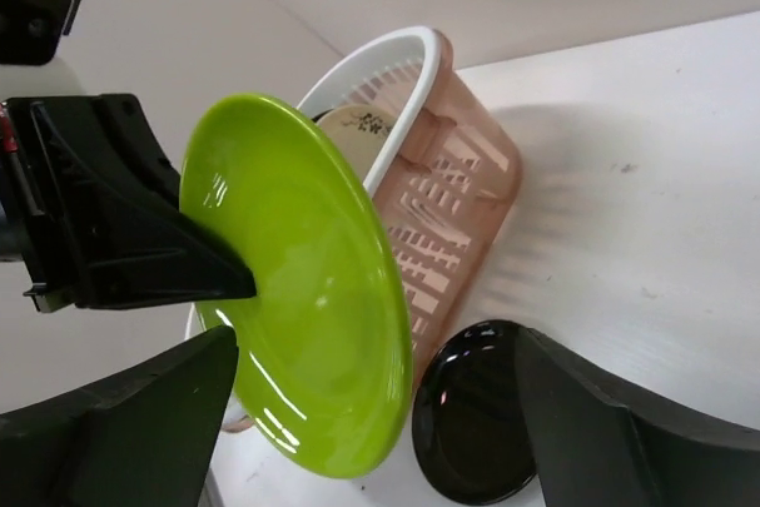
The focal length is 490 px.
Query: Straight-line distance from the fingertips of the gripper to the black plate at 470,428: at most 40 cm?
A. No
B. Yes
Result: B
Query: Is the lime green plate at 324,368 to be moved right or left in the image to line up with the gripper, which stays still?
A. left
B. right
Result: B
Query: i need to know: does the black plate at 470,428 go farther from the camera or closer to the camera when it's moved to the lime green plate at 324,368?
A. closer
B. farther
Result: A
